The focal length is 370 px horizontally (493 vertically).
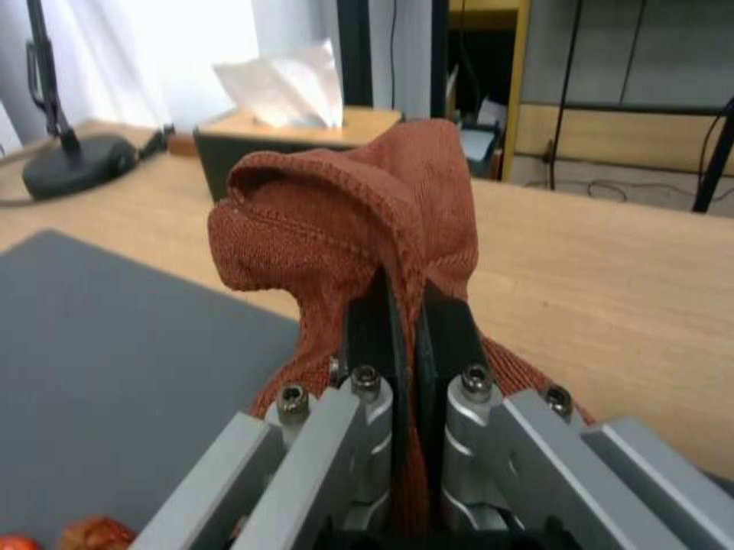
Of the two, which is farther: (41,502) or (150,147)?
(150,147)

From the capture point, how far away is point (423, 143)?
5.88 inches

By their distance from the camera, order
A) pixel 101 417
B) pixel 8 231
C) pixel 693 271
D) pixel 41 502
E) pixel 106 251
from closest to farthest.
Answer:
pixel 41 502, pixel 101 417, pixel 693 271, pixel 106 251, pixel 8 231

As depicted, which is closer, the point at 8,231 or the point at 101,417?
the point at 101,417

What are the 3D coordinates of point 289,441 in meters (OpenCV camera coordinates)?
(-0.018, 0.028, 0.084)

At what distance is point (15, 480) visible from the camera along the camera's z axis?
0.244 meters

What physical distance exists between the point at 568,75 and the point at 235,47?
6.723ft

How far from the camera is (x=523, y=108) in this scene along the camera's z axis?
83.95 inches

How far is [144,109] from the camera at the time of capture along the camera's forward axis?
702 mm

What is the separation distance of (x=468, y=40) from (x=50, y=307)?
2.000 m

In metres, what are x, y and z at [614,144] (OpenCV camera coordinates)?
(1.339, -0.534, 2.019)

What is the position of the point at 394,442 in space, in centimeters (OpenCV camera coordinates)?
(0.6, 3.2, 9.3)

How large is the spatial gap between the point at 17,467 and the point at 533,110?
2346mm

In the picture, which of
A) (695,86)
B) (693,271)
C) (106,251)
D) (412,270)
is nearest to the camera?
(412,270)

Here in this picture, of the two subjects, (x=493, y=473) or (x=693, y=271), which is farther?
(x=693, y=271)

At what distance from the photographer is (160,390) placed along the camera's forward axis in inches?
11.23

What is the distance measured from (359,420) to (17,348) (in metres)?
0.401

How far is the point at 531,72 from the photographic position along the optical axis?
83.41 inches

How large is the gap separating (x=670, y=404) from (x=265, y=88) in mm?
405

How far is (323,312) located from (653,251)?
37.2 centimetres

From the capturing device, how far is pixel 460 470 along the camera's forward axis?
87mm

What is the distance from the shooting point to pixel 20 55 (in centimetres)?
77.9

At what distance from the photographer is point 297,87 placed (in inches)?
15.06
